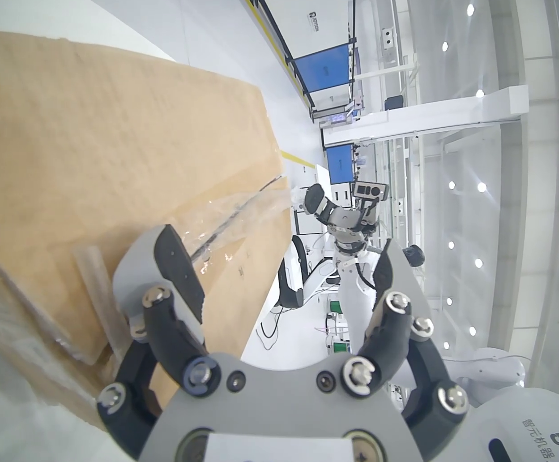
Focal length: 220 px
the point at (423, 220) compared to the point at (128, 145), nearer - The point at (128, 145).
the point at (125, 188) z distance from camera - 0.11 m.
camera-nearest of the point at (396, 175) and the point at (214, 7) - The point at (214, 7).
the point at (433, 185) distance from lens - 5.90 m.
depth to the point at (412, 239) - 6.51 m.
